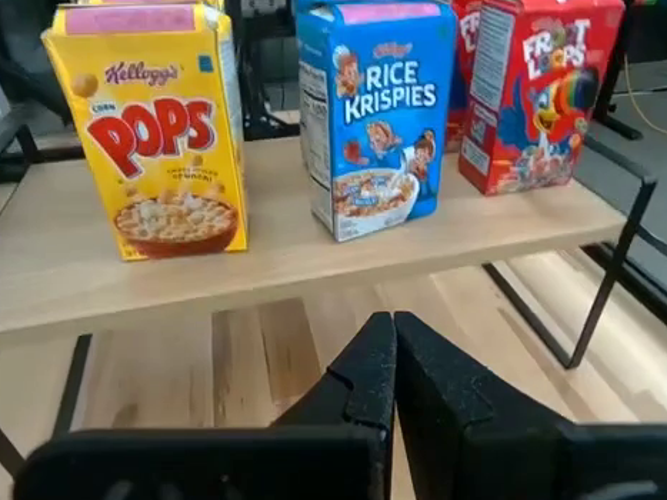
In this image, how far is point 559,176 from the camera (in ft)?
1.073

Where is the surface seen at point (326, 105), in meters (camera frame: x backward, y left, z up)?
(-0.234, 0.003, 0.073)

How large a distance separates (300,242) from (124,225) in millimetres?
98

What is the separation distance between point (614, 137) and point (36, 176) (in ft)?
11.050

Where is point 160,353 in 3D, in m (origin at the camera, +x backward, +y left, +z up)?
(-0.408, 0.149, -0.090)

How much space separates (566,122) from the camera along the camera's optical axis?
301 millimetres

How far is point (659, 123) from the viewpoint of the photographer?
2952 mm

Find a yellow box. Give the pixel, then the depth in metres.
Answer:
(159, 136), 0.232 metres

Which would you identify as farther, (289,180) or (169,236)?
(289,180)

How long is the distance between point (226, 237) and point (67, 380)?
0.745 ft

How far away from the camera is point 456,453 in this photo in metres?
0.060

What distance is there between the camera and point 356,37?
0.716 feet

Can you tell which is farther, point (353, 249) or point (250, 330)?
point (250, 330)

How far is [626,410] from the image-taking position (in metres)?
0.345

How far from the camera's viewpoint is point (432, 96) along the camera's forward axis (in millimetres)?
254

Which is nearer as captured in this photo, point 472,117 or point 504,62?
point 504,62

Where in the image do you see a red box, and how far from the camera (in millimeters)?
(537, 85), 280 millimeters

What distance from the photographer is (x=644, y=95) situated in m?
3.434

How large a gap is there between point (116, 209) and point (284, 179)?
131 millimetres

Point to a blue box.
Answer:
[373,116]
